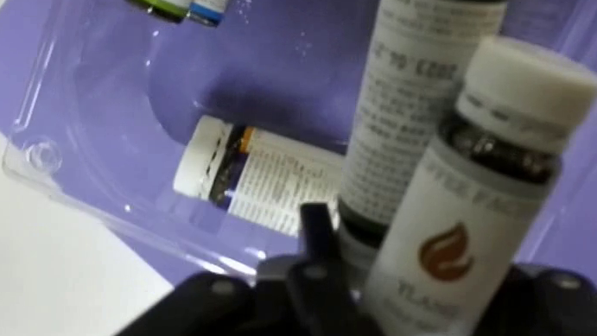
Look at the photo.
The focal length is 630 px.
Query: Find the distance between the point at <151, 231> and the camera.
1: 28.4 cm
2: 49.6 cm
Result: 1: 28.4 cm
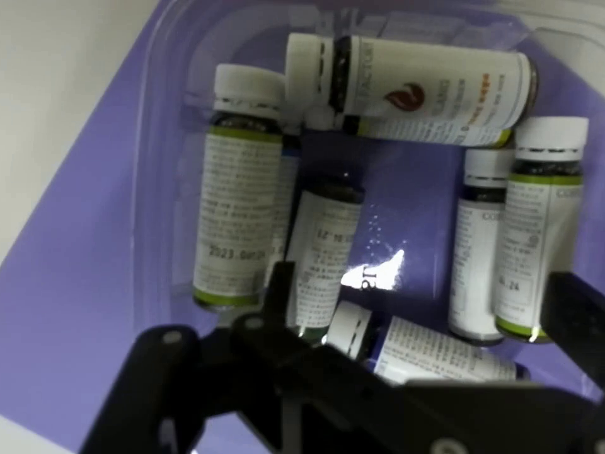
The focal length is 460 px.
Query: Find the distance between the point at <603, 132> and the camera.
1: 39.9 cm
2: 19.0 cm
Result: 2: 19.0 cm
